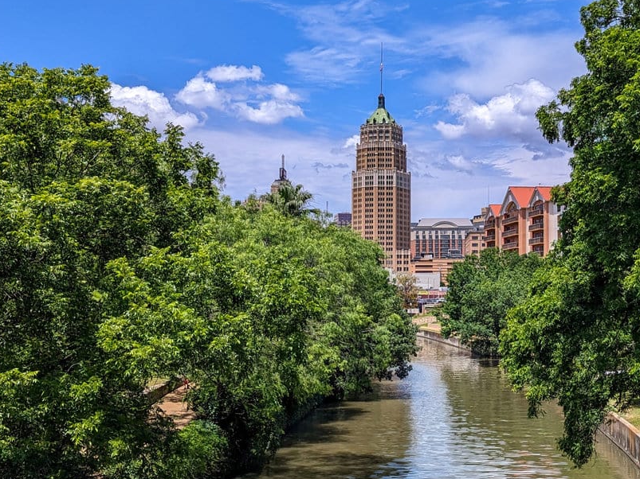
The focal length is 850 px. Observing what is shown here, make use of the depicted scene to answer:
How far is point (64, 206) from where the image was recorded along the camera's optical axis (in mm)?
18386

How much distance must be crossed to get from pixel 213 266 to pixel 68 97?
28.3 ft

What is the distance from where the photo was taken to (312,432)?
4730cm

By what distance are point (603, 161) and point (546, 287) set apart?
7584 mm

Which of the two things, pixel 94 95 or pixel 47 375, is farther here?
pixel 94 95

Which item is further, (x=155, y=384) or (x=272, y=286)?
(x=155, y=384)

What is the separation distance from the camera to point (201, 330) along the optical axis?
18.7 metres

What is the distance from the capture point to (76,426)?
17.1 metres

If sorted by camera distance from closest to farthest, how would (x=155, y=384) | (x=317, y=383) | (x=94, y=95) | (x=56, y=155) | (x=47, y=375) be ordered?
(x=47, y=375), (x=56, y=155), (x=94, y=95), (x=317, y=383), (x=155, y=384)

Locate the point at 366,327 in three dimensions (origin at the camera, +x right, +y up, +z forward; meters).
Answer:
(2.94, -5.53, 53.49)

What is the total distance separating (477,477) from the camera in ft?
112

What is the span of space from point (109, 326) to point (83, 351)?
47.3 inches

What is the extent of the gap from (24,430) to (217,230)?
19.0 meters

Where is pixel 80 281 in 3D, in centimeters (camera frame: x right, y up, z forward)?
(-511, -90, 1926)

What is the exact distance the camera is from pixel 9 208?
17612 mm

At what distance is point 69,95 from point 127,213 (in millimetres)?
7320

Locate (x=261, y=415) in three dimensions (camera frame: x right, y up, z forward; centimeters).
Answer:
(-202, -622, 3060)

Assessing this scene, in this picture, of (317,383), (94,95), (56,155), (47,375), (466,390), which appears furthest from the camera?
(466,390)

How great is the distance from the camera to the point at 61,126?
76.5ft

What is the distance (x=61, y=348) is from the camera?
61.9 feet

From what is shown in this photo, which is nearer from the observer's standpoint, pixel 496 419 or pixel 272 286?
pixel 272 286

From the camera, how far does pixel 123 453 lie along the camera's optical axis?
1863 centimetres

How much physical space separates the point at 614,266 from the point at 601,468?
50.4ft
